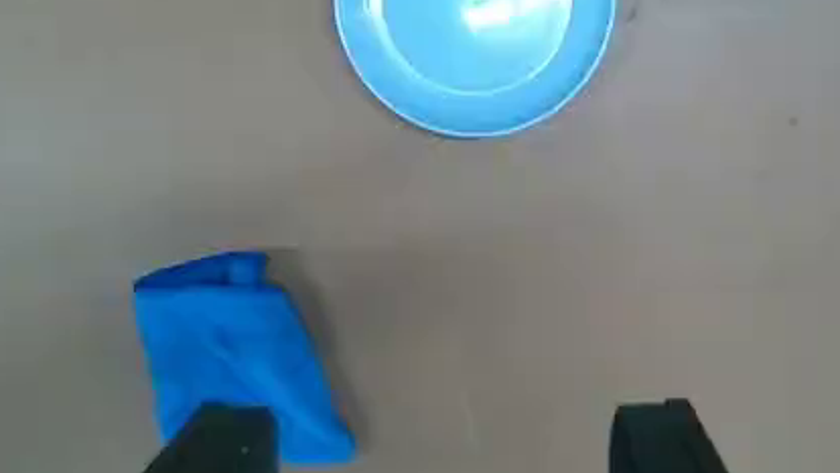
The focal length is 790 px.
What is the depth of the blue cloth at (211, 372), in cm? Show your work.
Actual size ≈ 12.4 cm
Opposite edges: (152, 386), (321, 349)
Size in the image = √((321 − 152)² + (386 − 349)²) = 173 px
Depth = focal length × actual size ÷ size in the image = 790 × 12.4 ÷ 173 = 56.6 cm
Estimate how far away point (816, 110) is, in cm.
58.3
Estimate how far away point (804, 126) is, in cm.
58.4
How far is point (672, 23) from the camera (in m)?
0.575
